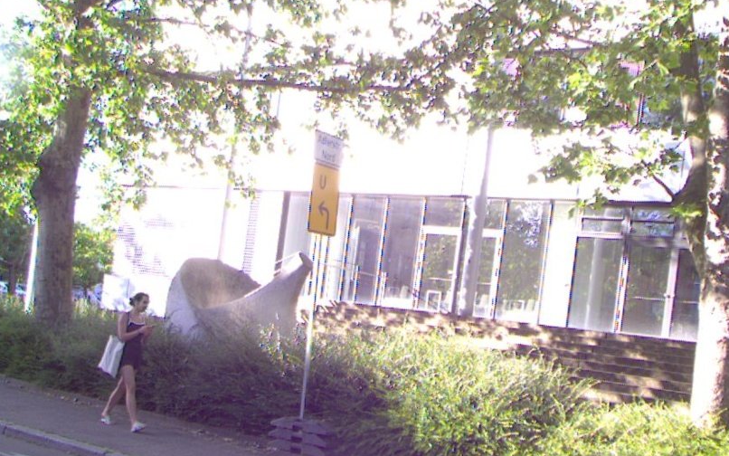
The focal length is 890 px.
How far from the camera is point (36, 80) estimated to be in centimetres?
1281

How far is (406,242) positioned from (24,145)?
65.9ft

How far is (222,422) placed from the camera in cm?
1096

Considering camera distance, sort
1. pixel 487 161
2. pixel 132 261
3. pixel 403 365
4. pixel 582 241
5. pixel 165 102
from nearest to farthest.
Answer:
1. pixel 403 365
2. pixel 165 102
3. pixel 487 161
4. pixel 582 241
5. pixel 132 261

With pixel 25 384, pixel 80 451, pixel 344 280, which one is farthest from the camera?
pixel 344 280

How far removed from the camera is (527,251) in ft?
105

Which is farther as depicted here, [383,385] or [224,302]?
[224,302]

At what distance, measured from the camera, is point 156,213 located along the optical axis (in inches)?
1212

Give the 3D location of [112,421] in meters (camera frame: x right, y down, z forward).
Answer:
(-3.08, 2.28, 10.79)

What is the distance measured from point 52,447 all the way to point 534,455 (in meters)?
5.08

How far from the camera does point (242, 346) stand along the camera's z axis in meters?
11.1

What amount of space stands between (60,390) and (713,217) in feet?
29.6

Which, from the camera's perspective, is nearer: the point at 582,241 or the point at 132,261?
the point at 582,241

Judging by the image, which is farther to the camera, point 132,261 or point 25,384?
point 132,261

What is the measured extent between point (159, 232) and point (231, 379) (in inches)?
811

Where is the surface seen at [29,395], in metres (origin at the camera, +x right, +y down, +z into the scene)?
(-4.69, 2.27, 12.40)

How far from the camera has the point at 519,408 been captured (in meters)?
9.57

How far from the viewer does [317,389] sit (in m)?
10.2

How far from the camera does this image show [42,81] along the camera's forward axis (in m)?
13.0

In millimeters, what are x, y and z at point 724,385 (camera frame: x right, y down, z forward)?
(3402, 1431, 8251)

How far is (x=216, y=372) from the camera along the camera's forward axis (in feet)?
35.9

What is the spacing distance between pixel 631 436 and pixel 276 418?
4.08 m

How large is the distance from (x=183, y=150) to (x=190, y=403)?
6.49 meters
